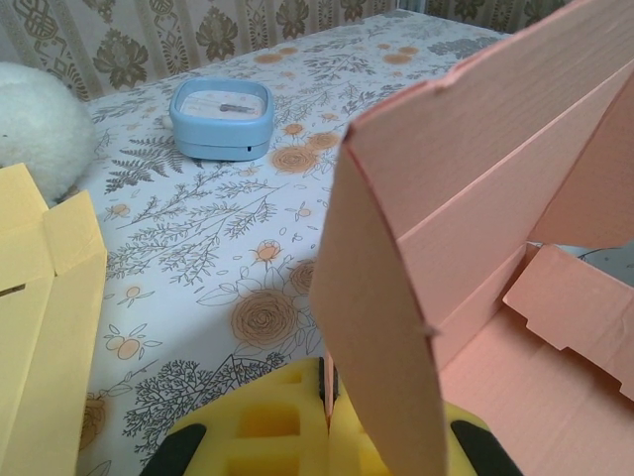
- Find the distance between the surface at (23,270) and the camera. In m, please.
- That's 0.239 m.
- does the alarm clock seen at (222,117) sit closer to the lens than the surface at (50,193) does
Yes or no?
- no
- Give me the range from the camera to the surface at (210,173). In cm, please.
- 34.2 cm or so.
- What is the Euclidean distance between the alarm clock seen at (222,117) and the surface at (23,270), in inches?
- Just about 7.7 in.
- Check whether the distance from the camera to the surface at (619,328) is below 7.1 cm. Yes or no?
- no
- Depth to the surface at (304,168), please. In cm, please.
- The surface at (304,168) sits about 34.5 cm away.
